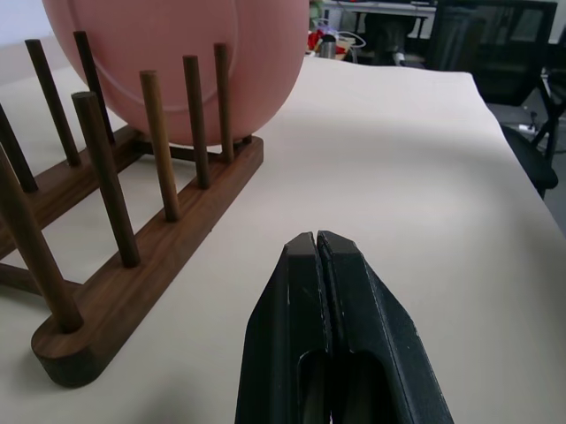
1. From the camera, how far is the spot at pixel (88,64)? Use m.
0.238 m
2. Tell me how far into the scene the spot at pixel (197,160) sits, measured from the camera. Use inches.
8.3 in
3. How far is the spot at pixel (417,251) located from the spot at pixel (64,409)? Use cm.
18.7 cm
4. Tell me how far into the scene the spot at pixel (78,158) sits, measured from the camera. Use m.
0.245 m
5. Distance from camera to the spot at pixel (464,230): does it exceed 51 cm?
no
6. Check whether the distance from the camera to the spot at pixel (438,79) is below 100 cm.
yes
